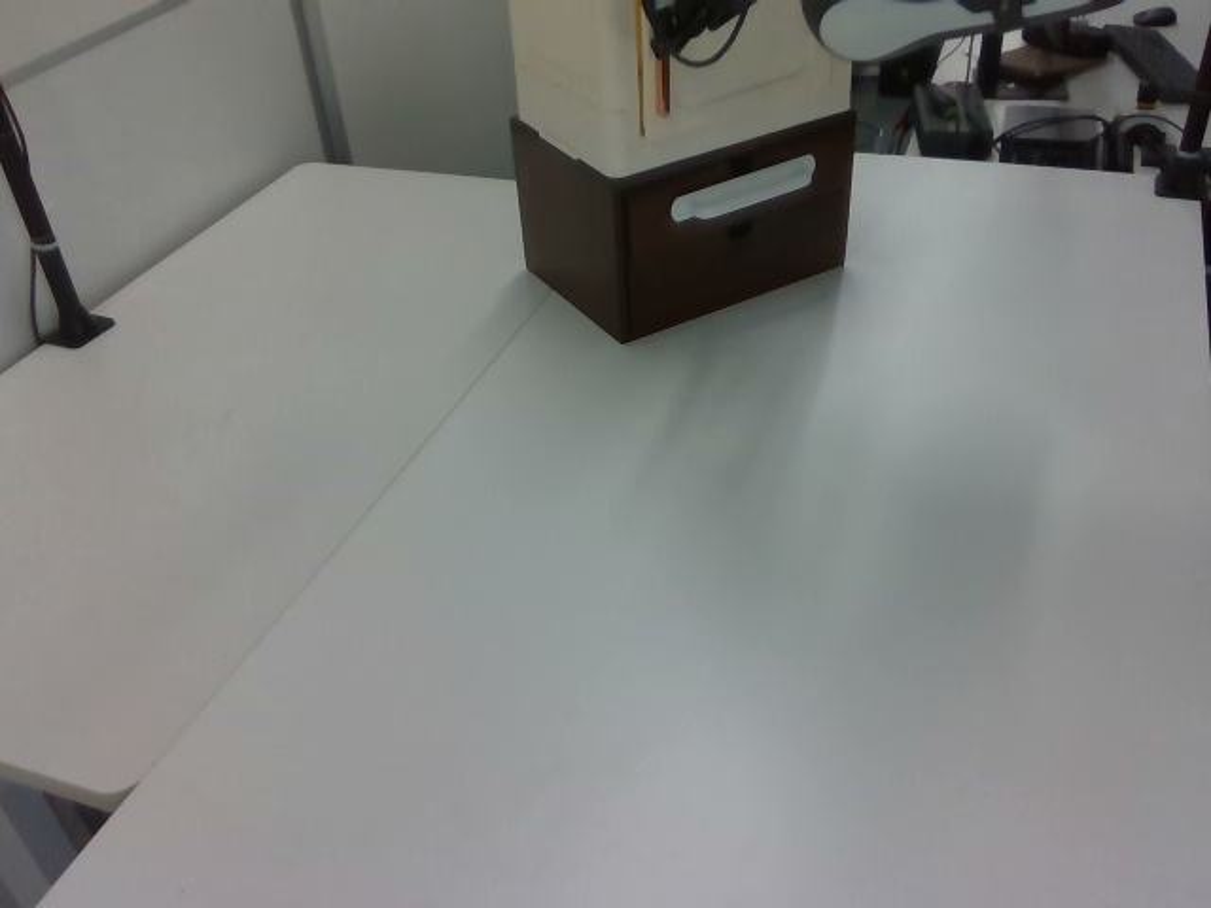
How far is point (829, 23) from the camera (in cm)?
93.4
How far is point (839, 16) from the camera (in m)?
0.925
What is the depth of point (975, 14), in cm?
90.3
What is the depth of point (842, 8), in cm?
91.9
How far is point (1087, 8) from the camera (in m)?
0.887
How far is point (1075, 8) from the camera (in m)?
0.887
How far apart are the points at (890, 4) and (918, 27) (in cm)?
3.2
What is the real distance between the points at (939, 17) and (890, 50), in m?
0.047
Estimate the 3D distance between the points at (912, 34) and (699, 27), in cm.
29.4
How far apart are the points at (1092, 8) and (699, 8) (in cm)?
37.3
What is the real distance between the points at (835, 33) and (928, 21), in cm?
7.3
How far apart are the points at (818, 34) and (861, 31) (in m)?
0.041
